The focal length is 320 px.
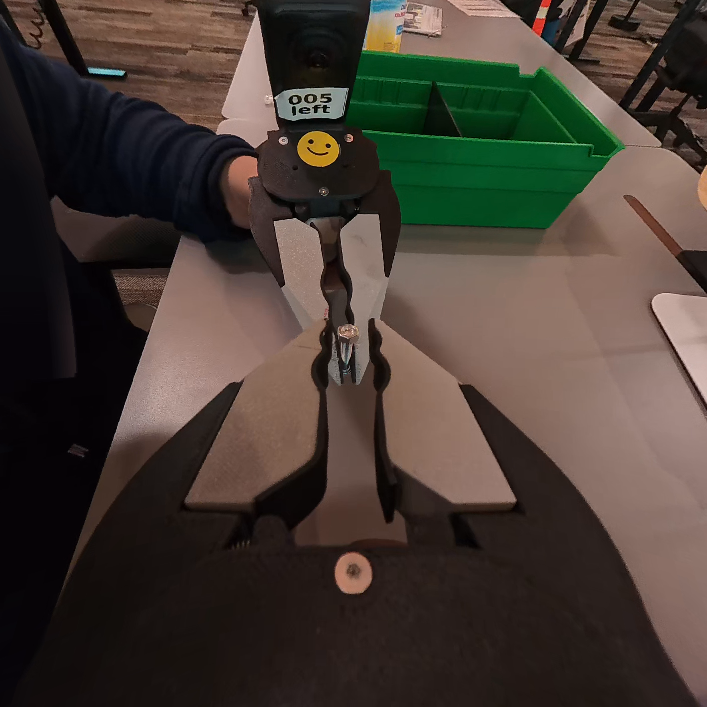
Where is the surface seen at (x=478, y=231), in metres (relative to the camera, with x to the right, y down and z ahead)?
(0.151, -0.149, 0.389)

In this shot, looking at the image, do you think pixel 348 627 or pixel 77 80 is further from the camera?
pixel 77 80

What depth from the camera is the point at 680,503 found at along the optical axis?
237mm

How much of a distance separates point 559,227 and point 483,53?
0.655 meters

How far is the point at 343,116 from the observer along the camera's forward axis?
19.8cm

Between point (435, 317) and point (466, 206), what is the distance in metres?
0.149

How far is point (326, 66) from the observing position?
152mm

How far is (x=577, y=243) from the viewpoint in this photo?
0.395 m

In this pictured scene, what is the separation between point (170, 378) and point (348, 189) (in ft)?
0.636

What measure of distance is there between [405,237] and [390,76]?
0.230 meters

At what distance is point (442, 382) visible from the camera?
97mm

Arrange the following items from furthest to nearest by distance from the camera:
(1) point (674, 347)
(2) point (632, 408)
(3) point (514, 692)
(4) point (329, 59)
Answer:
(1) point (674, 347) > (2) point (632, 408) > (4) point (329, 59) > (3) point (514, 692)

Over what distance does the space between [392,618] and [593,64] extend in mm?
4985

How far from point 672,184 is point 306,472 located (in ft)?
2.353

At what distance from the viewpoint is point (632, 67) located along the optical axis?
330.0cm

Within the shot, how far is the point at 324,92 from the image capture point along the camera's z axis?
0.561 ft

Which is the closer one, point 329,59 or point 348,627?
point 348,627

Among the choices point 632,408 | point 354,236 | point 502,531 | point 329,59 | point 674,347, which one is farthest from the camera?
point 674,347

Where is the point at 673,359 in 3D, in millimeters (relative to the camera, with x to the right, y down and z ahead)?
(306, 5, 309)

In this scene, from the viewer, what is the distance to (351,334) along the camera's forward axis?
0.516ft

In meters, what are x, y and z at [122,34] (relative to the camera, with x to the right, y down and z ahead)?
(-1.865, -2.590, 2.580)

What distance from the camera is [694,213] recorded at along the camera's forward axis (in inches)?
17.97
